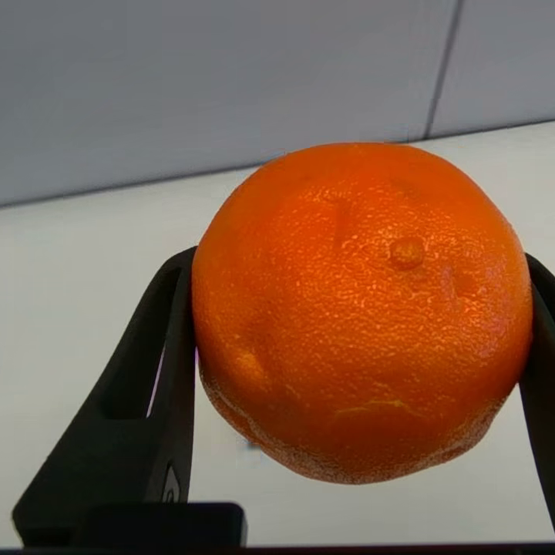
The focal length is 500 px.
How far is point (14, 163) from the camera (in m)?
0.353
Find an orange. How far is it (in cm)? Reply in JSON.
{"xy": [362, 297], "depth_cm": 8.1}
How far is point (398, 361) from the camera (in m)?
0.079
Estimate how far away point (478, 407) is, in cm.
8.6
